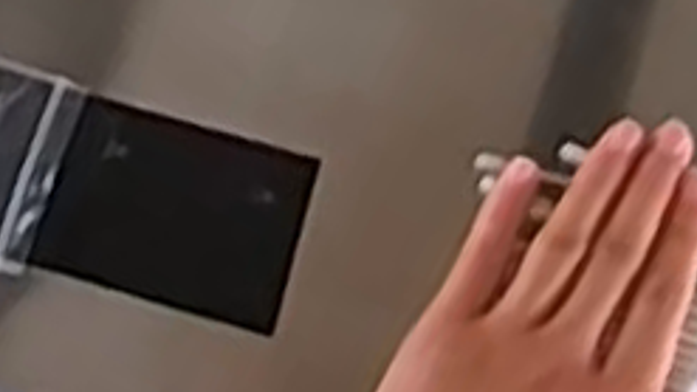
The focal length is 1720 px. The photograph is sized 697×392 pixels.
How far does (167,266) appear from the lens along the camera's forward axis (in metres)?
0.57

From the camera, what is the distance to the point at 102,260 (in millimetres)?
570

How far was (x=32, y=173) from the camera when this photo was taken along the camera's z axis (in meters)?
0.56

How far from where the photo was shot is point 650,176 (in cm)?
57.0

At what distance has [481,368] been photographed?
0.54 m

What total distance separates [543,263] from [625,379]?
0.04m

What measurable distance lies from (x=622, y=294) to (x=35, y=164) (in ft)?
0.64

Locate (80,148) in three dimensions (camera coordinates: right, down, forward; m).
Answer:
(-0.089, -0.016, 0.569)

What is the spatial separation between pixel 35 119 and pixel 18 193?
0.082 ft

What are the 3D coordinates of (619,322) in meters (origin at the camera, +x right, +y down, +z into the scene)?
(0.086, 0.040, 0.549)

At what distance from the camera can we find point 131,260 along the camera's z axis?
0.57 m

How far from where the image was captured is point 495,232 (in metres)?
0.56

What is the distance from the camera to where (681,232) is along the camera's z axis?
0.56 metres

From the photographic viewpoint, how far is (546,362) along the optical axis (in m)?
0.54

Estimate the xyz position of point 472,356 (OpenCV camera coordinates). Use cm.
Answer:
(3.9, 5.0, 54.1)
